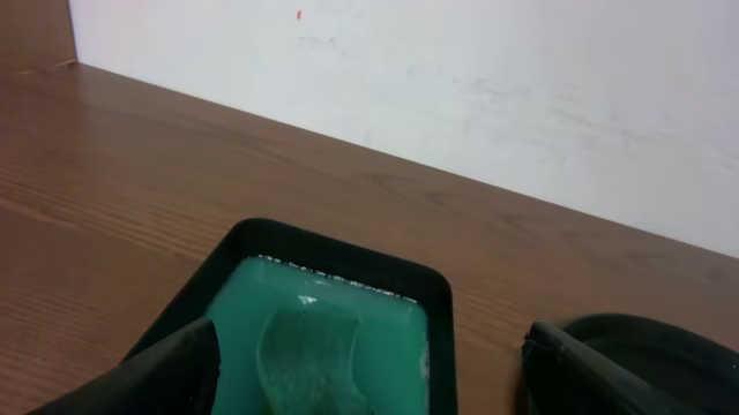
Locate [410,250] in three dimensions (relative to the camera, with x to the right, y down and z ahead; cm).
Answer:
(4.0, 4.6, 39.6)

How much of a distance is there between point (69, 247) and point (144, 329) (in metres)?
0.102

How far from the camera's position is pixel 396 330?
294 mm

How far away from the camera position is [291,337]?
255 mm

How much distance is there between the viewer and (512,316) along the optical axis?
354 mm

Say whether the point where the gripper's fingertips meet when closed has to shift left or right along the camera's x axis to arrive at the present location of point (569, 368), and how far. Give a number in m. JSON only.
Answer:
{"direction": "right", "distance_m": 0.041}

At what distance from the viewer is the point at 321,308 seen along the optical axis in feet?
0.950

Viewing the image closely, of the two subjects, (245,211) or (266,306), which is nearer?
(266,306)

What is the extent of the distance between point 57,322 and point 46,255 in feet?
0.222

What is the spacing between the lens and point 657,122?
1.753ft

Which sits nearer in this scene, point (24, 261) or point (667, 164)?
point (24, 261)

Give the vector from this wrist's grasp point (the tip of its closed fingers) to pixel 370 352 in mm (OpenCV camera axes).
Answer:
(0, 71, 176)

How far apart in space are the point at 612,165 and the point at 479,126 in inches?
8.43

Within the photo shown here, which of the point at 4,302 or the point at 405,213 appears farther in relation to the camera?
the point at 405,213

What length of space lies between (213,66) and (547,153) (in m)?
0.543

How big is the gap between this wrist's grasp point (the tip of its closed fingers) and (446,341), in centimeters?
21.1

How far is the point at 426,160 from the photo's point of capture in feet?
1.996

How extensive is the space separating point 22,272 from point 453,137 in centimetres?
52.0

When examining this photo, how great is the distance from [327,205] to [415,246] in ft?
0.353

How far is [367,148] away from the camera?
611 mm

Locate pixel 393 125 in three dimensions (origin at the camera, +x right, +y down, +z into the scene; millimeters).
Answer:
(33, -129, 592)

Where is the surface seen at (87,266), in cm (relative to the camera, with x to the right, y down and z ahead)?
(-21.0, 4.4, 27.3)

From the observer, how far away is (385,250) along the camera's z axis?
384 millimetres

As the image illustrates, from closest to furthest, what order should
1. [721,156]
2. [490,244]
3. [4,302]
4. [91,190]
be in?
[4,302] < [91,190] < [490,244] < [721,156]

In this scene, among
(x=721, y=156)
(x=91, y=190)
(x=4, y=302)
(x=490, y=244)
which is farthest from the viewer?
(x=721, y=156)

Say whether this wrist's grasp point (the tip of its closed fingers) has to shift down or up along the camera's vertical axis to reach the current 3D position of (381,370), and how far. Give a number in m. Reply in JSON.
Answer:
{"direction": "down", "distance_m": 0.081}

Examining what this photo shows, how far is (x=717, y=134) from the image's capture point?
529 mm
